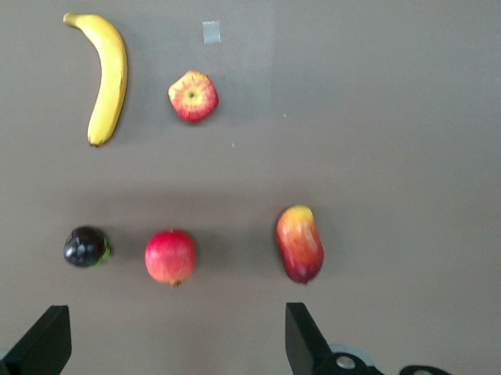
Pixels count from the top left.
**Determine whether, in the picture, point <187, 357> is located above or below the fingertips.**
below

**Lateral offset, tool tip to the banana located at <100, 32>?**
left by 5 inches

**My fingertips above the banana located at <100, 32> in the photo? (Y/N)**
N

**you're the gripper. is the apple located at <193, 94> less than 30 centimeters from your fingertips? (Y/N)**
N

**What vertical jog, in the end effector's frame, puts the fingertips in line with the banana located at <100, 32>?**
up by 9 inches

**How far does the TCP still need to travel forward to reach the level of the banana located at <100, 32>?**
14 inches

